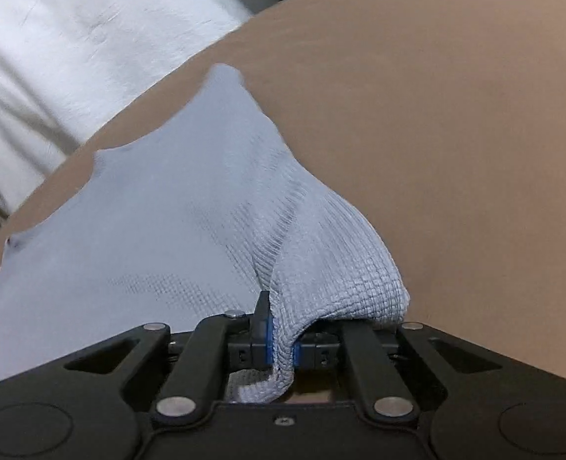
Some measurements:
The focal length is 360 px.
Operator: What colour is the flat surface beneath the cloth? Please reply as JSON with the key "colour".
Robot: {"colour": "brown"}
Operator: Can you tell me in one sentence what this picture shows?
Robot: A black gripper is pinching a piece of light grey-blue cloth over a plain brown surface, with some white fabric in the far corner.
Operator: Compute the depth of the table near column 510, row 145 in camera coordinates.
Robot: About 138 millimeters
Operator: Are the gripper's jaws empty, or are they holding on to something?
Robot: They are closed on a bunched-up part of the fabric.
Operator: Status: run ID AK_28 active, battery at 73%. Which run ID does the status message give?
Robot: AK_28
